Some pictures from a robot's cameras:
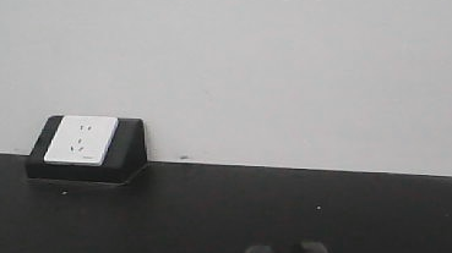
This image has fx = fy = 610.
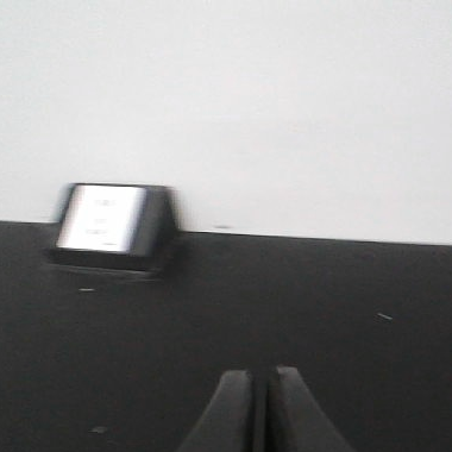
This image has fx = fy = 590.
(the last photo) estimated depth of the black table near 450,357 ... 0.538 meters
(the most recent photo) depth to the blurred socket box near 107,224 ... 0.729 meters
